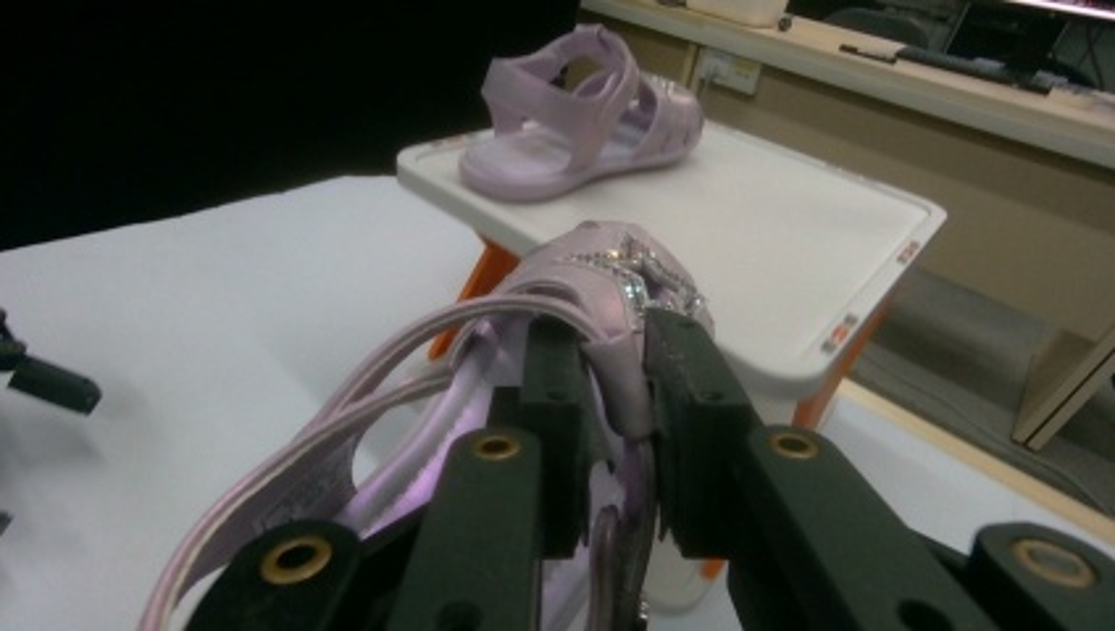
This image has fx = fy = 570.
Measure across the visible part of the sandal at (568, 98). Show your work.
Actual size ≈ 7.5 cm
Edge pixels: (553, 43), (591, 177)
Size in pixels = √((591 − 553)² + (177 − 43)²) = 139 px
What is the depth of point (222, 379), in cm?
38.8
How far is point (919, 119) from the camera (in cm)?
131.4
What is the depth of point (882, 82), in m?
1.310
